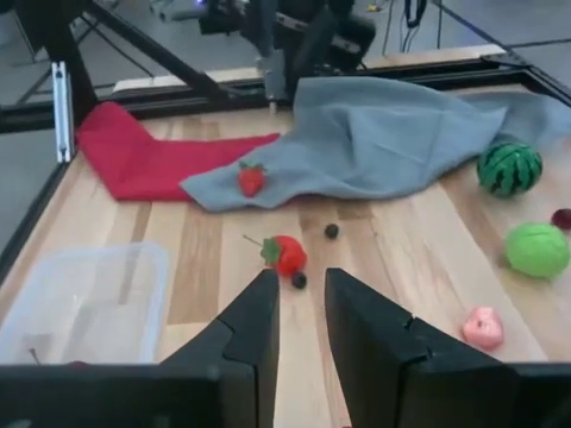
### Along the approach vector, what's the offset from the TCP to the small dark berry at x=299, y=282?
8.8 inches.

